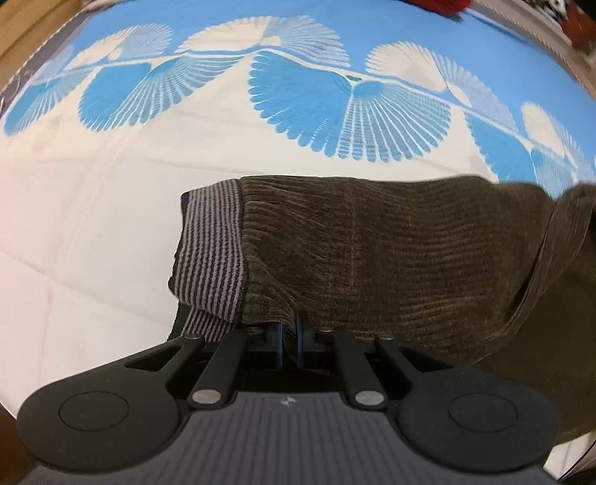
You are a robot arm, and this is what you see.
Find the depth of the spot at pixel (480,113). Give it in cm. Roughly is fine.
32
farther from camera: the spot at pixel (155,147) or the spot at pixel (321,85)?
spot at pixel (321,85)
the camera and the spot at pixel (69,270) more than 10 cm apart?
yes
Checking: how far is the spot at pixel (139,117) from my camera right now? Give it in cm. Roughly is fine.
28
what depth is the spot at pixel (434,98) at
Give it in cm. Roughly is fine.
32
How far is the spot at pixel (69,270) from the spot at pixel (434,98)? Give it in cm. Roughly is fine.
50
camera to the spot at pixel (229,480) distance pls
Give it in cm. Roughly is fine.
3
